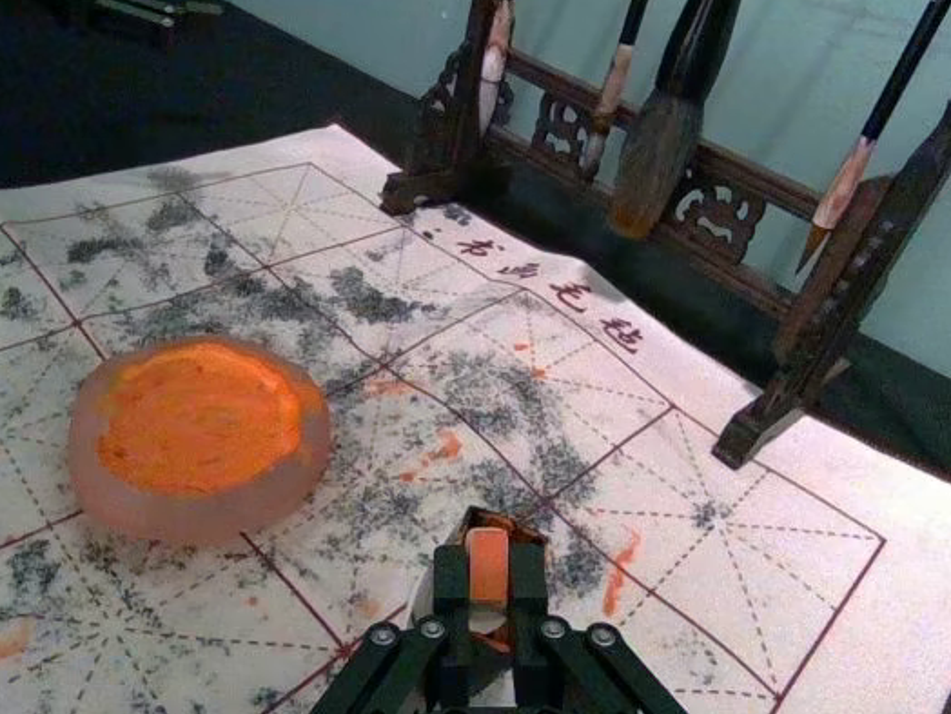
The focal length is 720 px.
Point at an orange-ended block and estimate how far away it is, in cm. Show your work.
Location: (487, 544)
Edge pixels: (487, 527), (487, 604)
Apparent span = 604 − 527 = 77 px
Physical span ≈ 1.6 cm
Distance from the camera = focal length × physical span ÷ apparent span = 720 × 1.6 ÷ 77 = 15.0 cm
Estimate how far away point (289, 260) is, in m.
0.388
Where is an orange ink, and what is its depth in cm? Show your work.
Location: (205, 416)
Edge pixels: (104, 410), (301, 430)
Apparent span = √((301 − 104)² + (430 − 410)²) = 198 px
Physical span ≈ 7.3 cm
Distance from the camera = focal length × physical span ÷ apparent span = 720 × 7.3 ÷ 198 = 26.5 cm
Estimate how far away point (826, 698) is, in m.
0.229
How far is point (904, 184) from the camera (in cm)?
26.8
